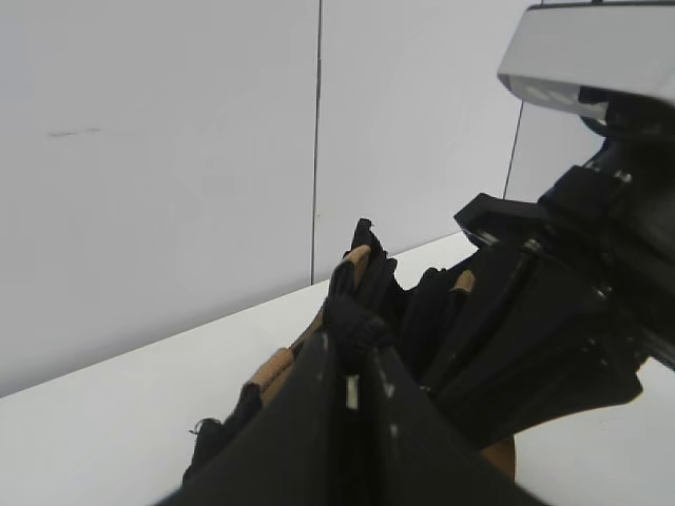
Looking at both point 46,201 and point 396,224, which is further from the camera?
point 396,224

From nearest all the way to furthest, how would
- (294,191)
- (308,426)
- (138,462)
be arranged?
(308,426), (138,462), (294,191)

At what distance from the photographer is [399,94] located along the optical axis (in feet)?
2.195

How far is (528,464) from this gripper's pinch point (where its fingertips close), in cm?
39.5

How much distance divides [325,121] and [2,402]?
0.423m

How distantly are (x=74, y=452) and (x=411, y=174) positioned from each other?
52.8cm

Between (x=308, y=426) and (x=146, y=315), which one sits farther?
(x=146, y=315)

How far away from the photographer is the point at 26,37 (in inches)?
15.71

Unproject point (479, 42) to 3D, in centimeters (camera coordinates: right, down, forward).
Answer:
(19.5, -27.5, 73.2)

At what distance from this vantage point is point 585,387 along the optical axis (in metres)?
0.159

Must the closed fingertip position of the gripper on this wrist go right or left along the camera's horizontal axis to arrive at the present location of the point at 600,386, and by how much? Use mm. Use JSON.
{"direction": "right", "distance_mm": 77}

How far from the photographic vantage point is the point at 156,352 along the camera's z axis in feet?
1.752

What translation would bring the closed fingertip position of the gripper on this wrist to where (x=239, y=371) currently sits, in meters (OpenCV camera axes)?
(-0.103, 0.100, 0.397)

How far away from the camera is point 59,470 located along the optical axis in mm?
399

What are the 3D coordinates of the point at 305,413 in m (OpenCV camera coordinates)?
(-0.006, 0.027, 0.081)

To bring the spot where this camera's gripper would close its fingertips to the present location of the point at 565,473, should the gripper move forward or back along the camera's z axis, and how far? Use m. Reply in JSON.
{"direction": "forward", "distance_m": 0.320}

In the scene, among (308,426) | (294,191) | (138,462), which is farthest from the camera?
(294,191)

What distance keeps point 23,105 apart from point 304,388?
427 millimetres

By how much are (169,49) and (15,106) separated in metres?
0.134

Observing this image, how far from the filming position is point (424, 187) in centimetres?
77.6

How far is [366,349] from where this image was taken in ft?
0.348

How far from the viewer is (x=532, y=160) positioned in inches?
33.98

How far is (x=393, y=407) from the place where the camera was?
8.3 cm

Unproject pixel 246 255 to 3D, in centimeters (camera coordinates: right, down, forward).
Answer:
(-11.1, 2.0, 61.0)

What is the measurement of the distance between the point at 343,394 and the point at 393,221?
673 mm

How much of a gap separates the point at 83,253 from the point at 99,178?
73 millimetres

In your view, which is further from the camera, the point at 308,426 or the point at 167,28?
the point at 167,28
